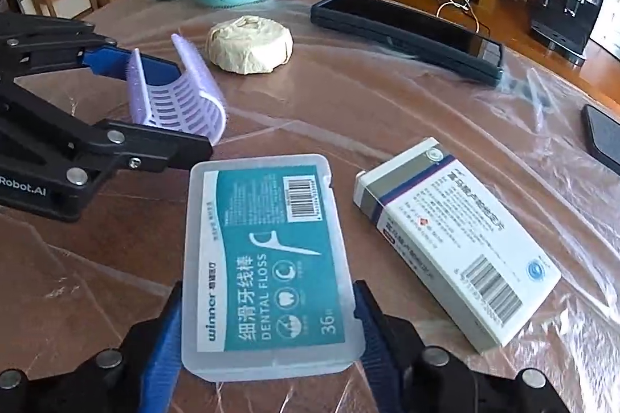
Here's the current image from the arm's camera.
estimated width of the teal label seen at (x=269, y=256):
42 mm
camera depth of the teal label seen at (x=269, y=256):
109 mm
